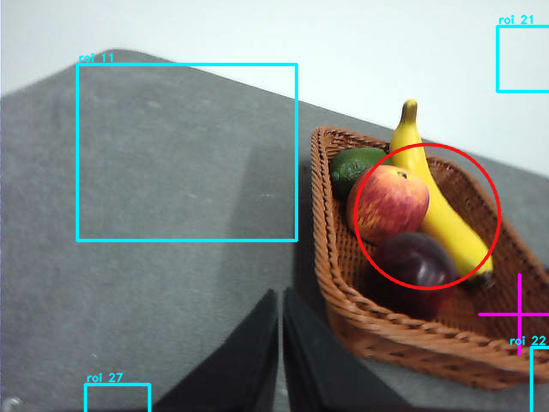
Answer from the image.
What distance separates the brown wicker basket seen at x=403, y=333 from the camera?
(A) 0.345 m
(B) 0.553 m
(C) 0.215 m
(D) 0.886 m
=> (C) 0.215 m
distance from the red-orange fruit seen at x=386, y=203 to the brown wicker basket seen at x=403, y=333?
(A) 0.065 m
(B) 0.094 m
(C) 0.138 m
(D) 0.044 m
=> (C) 0.138 m
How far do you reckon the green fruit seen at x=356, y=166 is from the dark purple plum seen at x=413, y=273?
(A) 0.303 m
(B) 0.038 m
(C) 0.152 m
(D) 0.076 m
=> (C) 0.152 m
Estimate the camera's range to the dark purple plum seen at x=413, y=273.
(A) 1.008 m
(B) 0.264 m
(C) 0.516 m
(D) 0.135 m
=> (B) 0.264 m
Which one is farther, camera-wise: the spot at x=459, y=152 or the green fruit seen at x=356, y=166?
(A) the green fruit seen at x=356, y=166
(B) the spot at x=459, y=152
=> (B) the spot at x=459, y=152
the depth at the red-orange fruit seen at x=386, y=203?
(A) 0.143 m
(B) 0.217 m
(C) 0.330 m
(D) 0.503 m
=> (C) 0.330 m
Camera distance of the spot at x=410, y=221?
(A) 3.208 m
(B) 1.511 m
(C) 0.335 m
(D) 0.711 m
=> (C) 0.335 m
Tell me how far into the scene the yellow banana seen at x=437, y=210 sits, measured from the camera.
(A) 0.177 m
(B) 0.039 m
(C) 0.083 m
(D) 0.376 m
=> (D) 0.376 m
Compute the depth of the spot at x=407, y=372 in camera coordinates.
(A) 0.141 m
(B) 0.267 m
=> (B) 0.267 m
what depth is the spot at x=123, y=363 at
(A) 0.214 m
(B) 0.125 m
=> (A) 0.214 m
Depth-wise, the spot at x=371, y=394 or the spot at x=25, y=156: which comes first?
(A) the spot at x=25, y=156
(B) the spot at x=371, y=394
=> (B) the spot at x=371, y=394
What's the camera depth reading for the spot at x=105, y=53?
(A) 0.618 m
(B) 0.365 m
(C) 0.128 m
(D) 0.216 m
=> (A) 0.618 m
